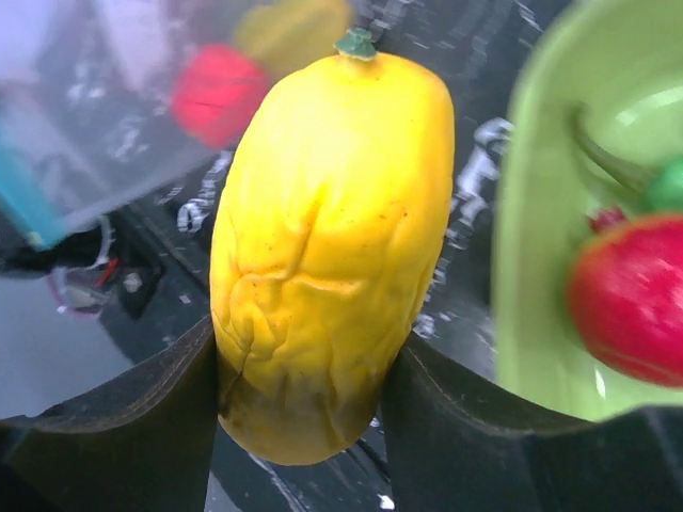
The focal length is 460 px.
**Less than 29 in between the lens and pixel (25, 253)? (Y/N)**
Y

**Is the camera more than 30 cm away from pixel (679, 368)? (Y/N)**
N

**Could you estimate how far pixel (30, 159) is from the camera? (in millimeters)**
About 199 mm

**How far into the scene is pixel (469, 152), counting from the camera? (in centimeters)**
About 29.7 cm

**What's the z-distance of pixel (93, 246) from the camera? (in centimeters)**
About 44.9 cm

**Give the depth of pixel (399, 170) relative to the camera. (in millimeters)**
About 82 mm

